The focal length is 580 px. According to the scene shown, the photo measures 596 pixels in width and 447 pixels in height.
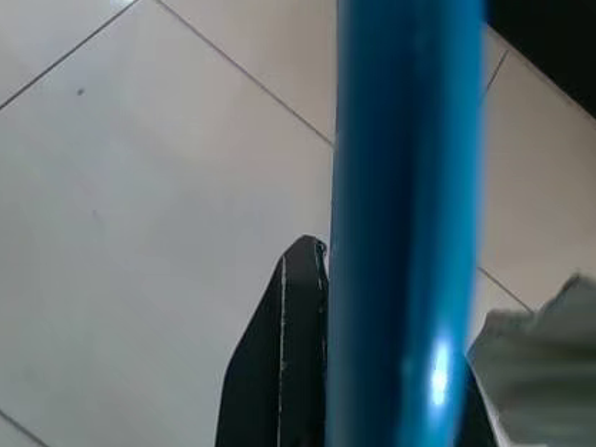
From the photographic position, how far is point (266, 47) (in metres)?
0.994

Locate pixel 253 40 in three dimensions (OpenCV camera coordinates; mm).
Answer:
(-77, -316, 985)

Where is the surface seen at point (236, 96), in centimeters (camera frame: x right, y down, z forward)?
(-10.0, -20.7, 93.5)

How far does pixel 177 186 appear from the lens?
853mm

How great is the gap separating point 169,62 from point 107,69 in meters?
0.095

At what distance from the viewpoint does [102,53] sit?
859 mm

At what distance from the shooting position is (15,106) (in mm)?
810

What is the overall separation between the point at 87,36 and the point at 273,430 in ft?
2.967

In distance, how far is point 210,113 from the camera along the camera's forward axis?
0.903 m

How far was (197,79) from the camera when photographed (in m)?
0.911

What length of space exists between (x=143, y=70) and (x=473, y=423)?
88.5 centimetres

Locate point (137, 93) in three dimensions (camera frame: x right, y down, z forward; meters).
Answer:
(-0.241, -0.196, 0.865)

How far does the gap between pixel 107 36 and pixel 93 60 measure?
0.049 metres

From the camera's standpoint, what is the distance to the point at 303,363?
7.5 centimetres

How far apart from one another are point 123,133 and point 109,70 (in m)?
0.102

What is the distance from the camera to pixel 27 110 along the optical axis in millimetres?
812

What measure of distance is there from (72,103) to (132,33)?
0.151m

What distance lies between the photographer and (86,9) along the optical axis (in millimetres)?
870
